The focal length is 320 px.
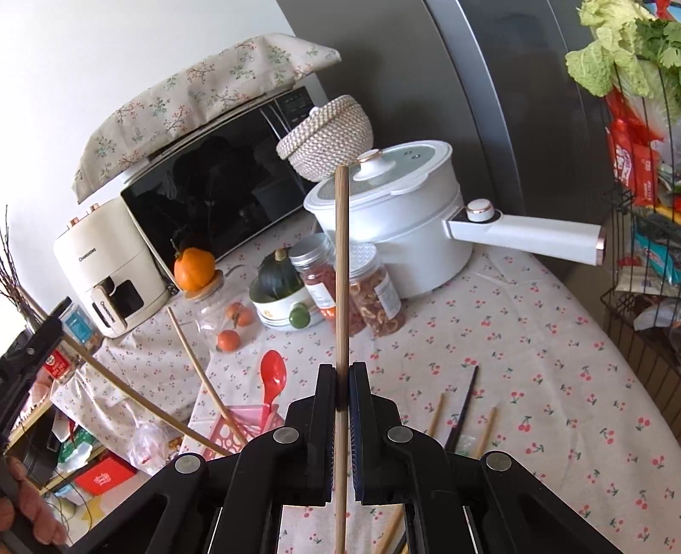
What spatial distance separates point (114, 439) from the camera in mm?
659

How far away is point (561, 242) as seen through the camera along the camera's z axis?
0.917 feet

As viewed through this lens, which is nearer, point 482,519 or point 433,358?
point 482,519

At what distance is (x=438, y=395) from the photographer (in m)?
0.33

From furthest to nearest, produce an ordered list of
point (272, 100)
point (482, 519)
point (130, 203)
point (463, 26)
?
point (272, 100) > point (130, 203) > point (463, 26) > point (482, 519)

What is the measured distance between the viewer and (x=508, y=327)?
1.156ft

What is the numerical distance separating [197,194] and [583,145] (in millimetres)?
962

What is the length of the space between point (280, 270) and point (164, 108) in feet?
1.31

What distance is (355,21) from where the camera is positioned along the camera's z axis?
0.55m

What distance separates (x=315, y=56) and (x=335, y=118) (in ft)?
0.69

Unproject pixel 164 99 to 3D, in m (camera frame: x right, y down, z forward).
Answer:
(-0.343, -0.360, 0.460)

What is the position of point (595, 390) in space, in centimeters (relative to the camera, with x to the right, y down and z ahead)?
(25.1, 10.3, 22.9)

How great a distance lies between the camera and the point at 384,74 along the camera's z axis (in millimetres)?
614

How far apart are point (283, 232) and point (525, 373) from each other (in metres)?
0.59

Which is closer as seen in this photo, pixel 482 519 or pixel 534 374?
pixel 482 519

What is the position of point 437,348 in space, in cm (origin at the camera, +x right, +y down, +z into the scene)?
(11.8, 7.7, 38.0)

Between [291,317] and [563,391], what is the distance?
0.36 metres

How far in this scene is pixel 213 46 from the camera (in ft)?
2.32

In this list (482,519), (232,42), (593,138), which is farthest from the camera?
(232,42)

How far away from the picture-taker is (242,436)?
0.960ft

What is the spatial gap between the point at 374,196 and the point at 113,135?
51.2 cm

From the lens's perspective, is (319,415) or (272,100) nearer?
(319,415)

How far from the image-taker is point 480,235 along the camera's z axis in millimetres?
366
